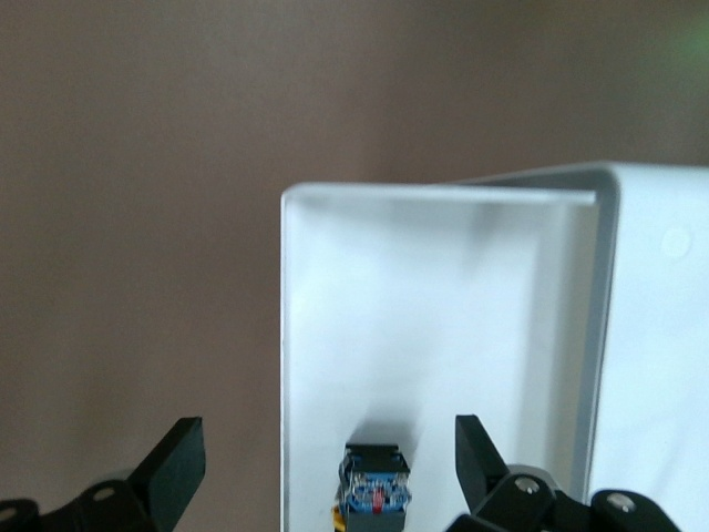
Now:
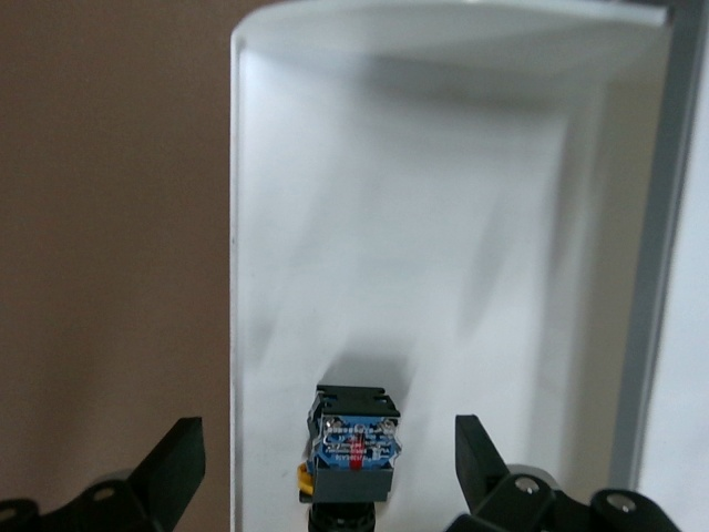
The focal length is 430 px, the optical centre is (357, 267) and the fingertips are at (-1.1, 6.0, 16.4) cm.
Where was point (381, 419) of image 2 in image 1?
[396, 474]
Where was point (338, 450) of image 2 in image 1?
[363, 499]
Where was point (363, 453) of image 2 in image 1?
[383, 501]
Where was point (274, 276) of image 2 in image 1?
[313, 364]
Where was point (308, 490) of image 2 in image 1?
[341, 528]
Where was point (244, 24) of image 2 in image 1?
[292, 189]
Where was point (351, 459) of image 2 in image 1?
[373, 506]
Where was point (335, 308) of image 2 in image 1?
[359, 386]
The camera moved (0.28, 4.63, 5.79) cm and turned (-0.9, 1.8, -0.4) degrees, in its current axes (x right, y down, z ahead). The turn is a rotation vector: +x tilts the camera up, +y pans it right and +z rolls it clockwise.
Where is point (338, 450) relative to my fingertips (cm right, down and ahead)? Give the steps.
Match in image 1: (363, 499)
Lens distortion: small
Without the rotation = (363, 499) rotated by (0.9, -1.8, 0.4) degrees = (348, 490)
Shift in y = 490 - 450 = 40 px
Pixels from centre = 490 - 267 = 223 px
Depth = (focal length * move down - pixels from centre * move ahead) / shift = (430 * 4.63 - 223 * 5.79) / 40 = (1990.9 - 1291.17) / 40 = 699.73 / 40 = 17.5 cm
Right of the camera = (x - centre x) * depth / focal length = (338 - 357) * 17.5 / 430 = -0.8 cm
Down from the camera = (y - centre y) * depth / focal length = (450 - 267) * 17.5 / 430 = 7.4 cm
From the fingertips = (right, down, depth) - fingertips = (-0.8, 7.4, 17.5) - (-1.1, 6.0, 16.4) = (0.3, 1.4, 1.1) cm
If I closed now, would that point be between the fingertips? maybe
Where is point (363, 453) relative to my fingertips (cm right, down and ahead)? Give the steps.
Match in image 1: (383, 501)
Lens distortion: small
Without the rotation = (383, 501) rotated by (0.9, -1.8, 0.4) degrees = (368, 492)
Shift in y = 492 - 453 = 39 px
Pixels from centre = 492 - 267 = 225 px
Depth = (focal length * move down - pixels from centre * move ahead) / shift = (430 * 4.63 - 225 * 5.79) / 39 = (1990.9 - 1302.75) / 39 = 688.15 / 39 = 17.6 cm
Right of the camera = (x - centre x) * depth / focal length = (363 - 357) * 17.6 / 430 = 0.2 cm
Down from the camera = (y - centre y) * depth / focal length = (453 - 267) * 17.6 / 430 = 7.6 cm
From the fingertips = (right, down, depth) - fingertips = (0.2, 7.6, 17.6) - (-1.1, 6.0, 16.4) = (1.3, 1.6, 1.2) cm
If I closed now, would that point be between the fingertips? no
